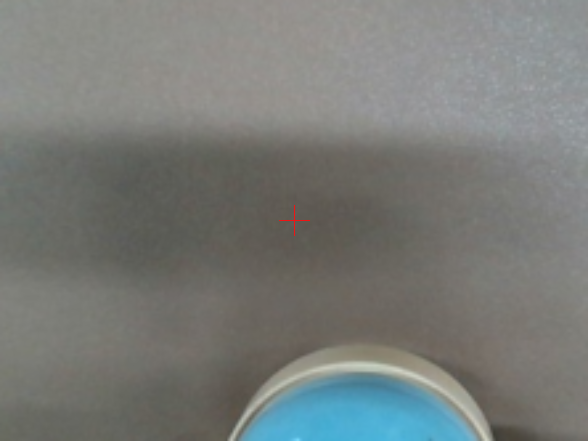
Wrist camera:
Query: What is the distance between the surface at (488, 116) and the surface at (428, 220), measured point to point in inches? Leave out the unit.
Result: 1.0
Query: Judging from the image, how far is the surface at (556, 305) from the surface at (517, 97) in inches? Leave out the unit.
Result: 1.9
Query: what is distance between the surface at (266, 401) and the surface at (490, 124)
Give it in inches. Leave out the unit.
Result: 3.0
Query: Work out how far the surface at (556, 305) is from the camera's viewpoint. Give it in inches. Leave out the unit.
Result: 6.3
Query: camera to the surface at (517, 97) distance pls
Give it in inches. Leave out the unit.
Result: 6.2
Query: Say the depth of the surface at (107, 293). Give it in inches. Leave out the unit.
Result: 7.0
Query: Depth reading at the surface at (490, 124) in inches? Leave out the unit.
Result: 6.3
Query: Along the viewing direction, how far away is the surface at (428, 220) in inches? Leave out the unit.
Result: 6.4
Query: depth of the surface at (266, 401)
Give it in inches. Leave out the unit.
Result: 6.4
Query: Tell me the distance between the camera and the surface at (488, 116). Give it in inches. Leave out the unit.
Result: 6.3
